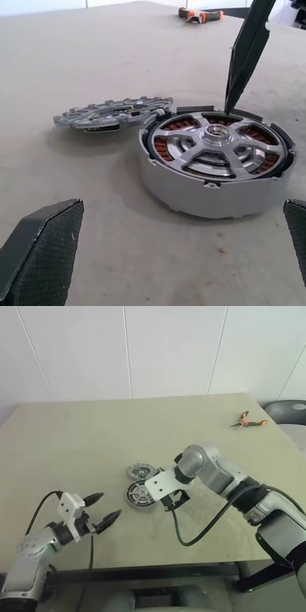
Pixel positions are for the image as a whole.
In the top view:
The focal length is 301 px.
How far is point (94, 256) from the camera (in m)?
0.146
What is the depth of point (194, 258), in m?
0.149
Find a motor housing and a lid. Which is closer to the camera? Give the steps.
Motor housing: at (212, 201), depth ≈ 15.4 cm
Lid: at (111, 115), depth ≈ 21.8 cm
Depths: 15.4 < 21.8
Closer: motor housing
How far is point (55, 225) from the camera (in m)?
0.078
